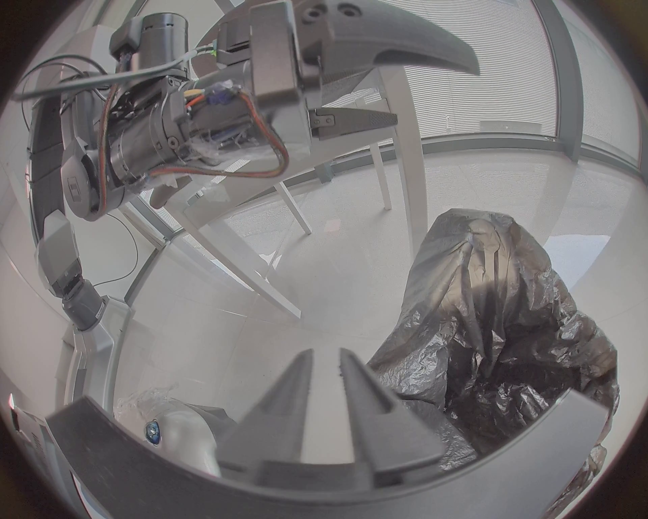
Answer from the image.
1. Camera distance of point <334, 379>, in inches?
The camera is 13.8 inches from point <334, 379>.
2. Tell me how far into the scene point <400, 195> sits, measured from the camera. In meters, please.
Estimated at 0.639 meters.
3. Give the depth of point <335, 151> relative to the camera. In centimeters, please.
I'd say 16.2 centimeters.
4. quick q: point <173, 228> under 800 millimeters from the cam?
No
